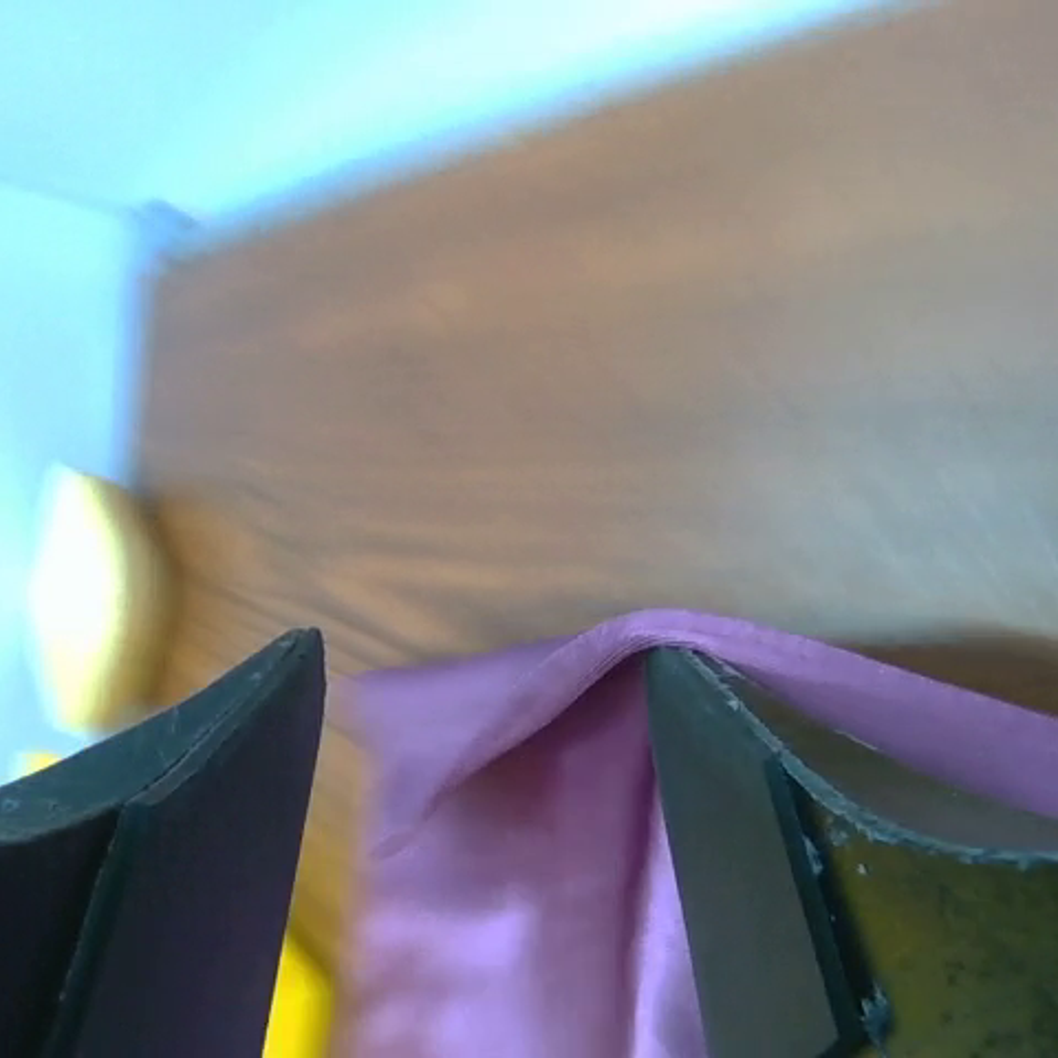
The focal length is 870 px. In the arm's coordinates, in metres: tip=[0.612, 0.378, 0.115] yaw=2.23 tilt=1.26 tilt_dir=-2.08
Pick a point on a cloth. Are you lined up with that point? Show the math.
Cloth: pixel (519, 931)
Going straight down, the gripper lands at: (743, 662)
Gap right in the image ≈ -0.079 m
Gap up in the image ≈ -0.072 m
Image right, in the arm's axes = (cos(yaw), sin(yaw)) = (cos(2.23), sin(2.23)) = (-0.612, 0.790)
Image up, in the arm's axes = (-sin(yaw), cos(yaw)) = (-0.790, -0.612)
Move = gap right × image right + gap up × image up = -0.079 × (-0.612, 0.790) + (-0.072) × (-0.790, -0.612) = (0.105, -0.018) m
New position = tip + move = (0.612, 0.378) + (0.105, -0.018) = (0.717, 0.360) m
Length of the move = √(0.105² + (-0.018)²) = 0.107 m
Lined up (within 0.02 m)? 0.107 ≥ 0.02, so no
